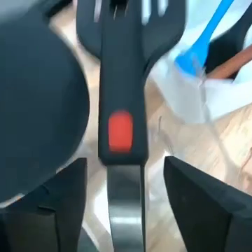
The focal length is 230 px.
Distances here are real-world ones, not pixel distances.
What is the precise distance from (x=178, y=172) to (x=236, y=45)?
7.26 inches

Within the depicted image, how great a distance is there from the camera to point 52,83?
5.13 inches

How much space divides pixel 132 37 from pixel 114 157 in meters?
0.08

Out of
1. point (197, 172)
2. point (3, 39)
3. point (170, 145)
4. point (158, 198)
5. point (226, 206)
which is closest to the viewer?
point (226, 206)

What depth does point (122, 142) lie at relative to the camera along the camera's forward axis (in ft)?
0.38

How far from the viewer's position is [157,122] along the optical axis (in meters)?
0.25

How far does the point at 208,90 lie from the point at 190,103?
0.02 metres

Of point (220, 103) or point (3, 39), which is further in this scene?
point (220, 103)

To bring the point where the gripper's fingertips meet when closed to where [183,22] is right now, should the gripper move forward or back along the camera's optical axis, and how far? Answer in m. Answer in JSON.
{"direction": "forward", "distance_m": 0.042}

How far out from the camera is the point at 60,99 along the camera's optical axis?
0.446 feet

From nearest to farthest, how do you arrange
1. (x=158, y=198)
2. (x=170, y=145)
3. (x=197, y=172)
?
(x=197, y=172) < (x=158, y=198) < (x=170, y=145)

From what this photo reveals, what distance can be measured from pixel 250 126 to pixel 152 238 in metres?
0.15

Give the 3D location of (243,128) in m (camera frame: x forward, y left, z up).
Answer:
(0.236, -0.117, -0.003)

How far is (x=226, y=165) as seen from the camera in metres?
0.22

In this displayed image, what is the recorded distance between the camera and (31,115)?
5.11 inches

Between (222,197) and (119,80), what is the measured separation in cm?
8.4

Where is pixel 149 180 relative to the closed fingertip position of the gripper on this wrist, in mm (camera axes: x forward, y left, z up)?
(111, -21, -32)

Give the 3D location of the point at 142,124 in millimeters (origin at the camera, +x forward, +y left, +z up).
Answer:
(121, -8, 1)

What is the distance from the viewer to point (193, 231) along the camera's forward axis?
0.08 metres

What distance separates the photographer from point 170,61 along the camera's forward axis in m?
0.25

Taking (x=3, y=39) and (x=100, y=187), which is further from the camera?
(x=100, y=187)

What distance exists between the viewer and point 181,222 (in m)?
0.09

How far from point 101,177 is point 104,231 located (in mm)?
50

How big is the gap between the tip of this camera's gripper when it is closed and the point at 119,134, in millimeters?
18

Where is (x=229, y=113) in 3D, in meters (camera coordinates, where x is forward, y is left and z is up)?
(0.245, -0.108, 0.013)

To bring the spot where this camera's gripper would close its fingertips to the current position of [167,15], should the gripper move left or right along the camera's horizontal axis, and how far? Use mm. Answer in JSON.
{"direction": "right", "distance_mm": 27}

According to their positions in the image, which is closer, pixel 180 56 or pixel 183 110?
pixel 183 110
